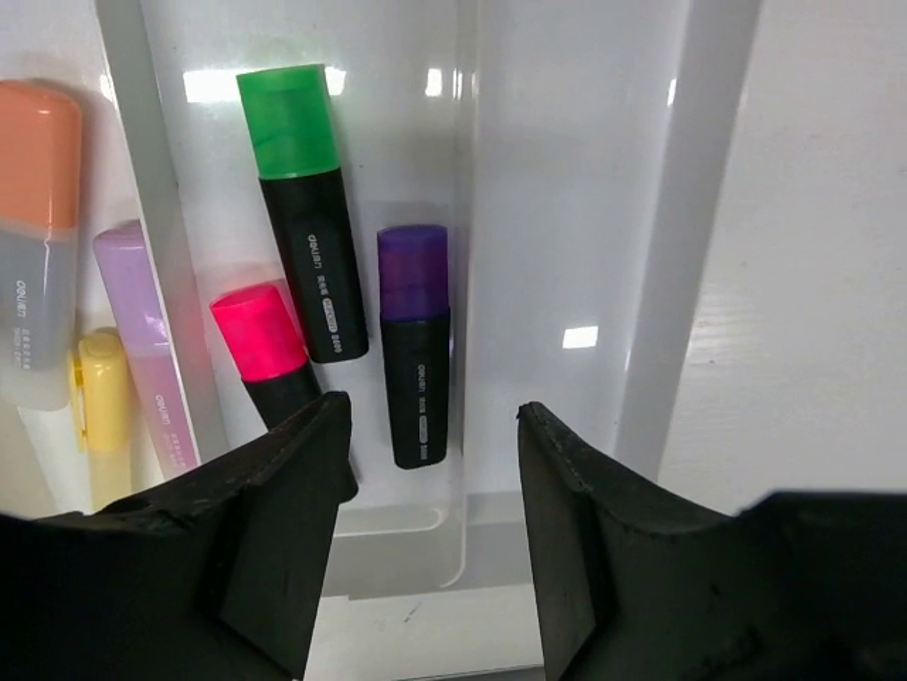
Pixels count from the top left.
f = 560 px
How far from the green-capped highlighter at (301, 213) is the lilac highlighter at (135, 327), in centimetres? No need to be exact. 7
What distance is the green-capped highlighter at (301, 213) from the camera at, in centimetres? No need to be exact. 19
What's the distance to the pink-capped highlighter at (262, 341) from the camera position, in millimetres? 207
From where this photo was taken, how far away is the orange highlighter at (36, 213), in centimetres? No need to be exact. 18
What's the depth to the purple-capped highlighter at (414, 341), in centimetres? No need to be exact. 21
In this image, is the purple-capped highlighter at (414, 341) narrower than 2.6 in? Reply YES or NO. YES
